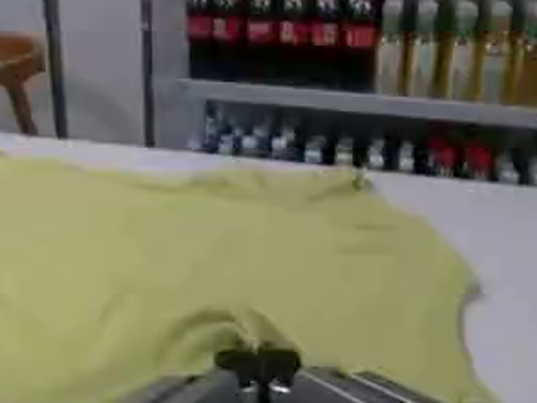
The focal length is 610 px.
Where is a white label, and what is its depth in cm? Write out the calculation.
Location: (421, 75)
Edge pixels: (418, 96), (424, 38)
Size in the image = √((424 − 418)² + (96 − 38)²) = 58 px
Real size ≈ 12.0 cm
Depth = focal length × real size ÷ size in the image = 610 × 12.0 ÷ 58 = 126.2 cm
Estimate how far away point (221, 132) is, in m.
1.583
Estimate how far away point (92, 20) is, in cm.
203.7
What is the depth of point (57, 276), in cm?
42.9
